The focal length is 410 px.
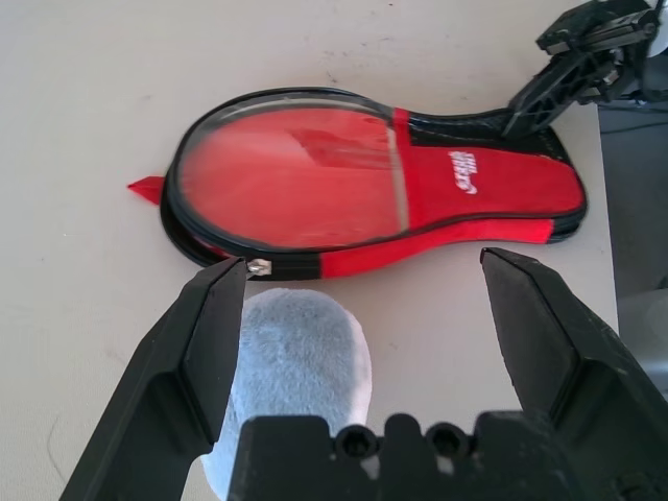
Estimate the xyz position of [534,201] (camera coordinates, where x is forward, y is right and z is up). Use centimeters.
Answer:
(28.2, 13.8, 3.4)

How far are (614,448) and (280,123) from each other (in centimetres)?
30.7

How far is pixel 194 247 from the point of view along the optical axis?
274 millimetres

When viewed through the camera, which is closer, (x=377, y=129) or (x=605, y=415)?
(x=605, y=415)

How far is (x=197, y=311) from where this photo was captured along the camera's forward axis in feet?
0.298

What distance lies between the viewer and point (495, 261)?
11.4cm

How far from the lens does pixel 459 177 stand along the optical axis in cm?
29.3

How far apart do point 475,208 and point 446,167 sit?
0.133 ft

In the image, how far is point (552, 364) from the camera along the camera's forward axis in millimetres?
82

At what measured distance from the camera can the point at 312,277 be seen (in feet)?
0.859

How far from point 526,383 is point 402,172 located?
8.83 inches

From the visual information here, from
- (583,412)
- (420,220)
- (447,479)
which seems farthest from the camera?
(420,220)

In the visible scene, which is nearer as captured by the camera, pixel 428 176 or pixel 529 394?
pixel 529 394

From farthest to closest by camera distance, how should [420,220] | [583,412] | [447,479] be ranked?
[420,220] → [583,412] → [447,479]

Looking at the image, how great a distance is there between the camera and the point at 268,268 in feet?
0.855

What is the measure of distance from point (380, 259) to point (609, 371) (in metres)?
0.197

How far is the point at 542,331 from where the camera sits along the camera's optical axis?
0.285 ft

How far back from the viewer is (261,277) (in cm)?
26.3

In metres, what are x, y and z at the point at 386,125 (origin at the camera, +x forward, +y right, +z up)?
(0.325, 0.041, 0.099)

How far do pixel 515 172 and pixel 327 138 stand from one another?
0.465ft

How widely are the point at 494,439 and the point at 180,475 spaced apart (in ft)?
0.200

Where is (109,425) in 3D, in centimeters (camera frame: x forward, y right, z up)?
(6.7, -3.6, -2.8)

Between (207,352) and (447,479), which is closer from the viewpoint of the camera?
(447,479)
